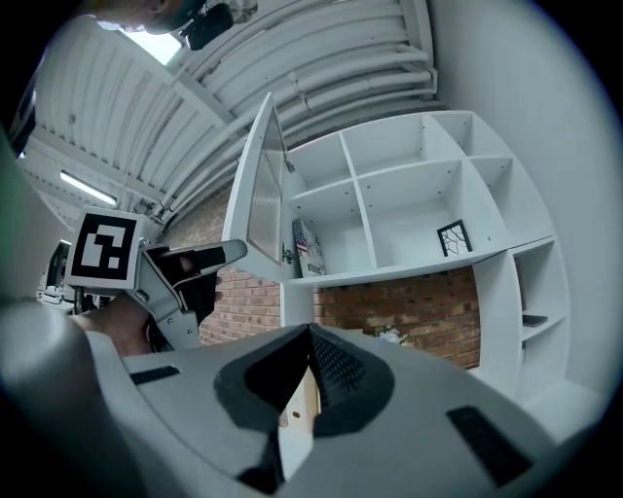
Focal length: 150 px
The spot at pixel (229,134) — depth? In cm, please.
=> It's about 96.8 centimeters away.
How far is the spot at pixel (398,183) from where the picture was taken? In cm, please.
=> Its depth is about 46.5 centimeters.
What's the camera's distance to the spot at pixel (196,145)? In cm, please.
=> Looks like 124.2 centimeters.
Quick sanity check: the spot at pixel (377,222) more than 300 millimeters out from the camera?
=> yes
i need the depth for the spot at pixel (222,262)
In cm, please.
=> About 15.2 centimeters.
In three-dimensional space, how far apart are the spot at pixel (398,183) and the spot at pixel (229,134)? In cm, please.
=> I'd say 136.1 centimeters.
